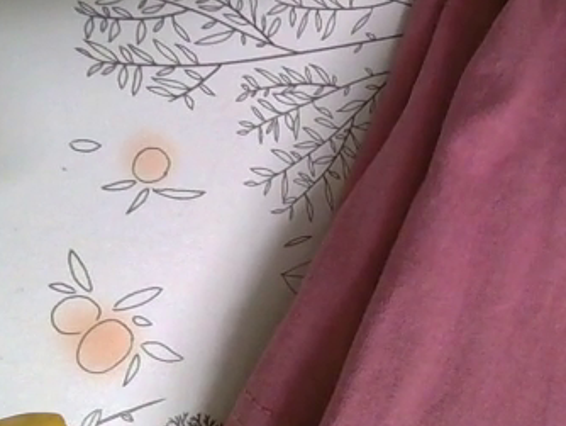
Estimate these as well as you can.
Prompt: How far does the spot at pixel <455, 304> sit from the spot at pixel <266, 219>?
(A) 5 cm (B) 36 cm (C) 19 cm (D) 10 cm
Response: A

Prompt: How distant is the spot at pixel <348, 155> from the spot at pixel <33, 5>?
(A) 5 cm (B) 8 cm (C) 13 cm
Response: B

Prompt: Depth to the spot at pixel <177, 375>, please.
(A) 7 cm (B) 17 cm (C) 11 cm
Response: B

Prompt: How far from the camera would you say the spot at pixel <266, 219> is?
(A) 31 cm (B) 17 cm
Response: B

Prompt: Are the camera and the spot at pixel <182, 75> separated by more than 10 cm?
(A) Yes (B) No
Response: A

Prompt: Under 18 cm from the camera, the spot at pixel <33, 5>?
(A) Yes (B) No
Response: A

